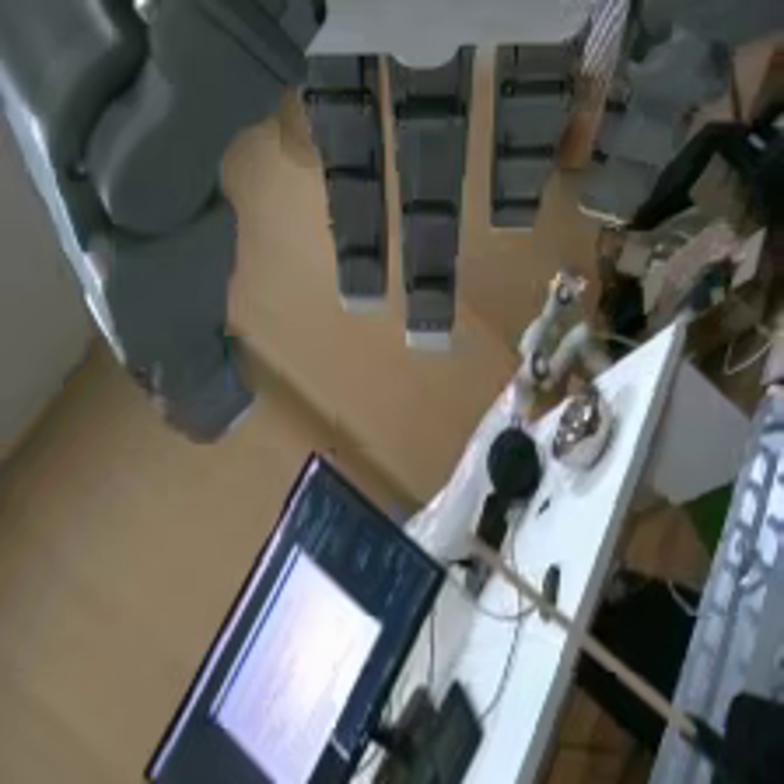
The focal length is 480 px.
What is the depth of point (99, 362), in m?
2.634
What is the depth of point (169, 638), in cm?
240.8
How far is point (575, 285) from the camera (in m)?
2.718
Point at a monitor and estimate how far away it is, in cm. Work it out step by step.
Pixel: (299, 680)
Endpoints: (230, 617), (385, 698)
Span in pixels = √((385 - 230)² + (698 - 617)²) = 175 px
Real span ≈ 31.8 cm
Distance = focal length × real span / span in pixels = 480 × 31.8 / 175 = 87.2 cm
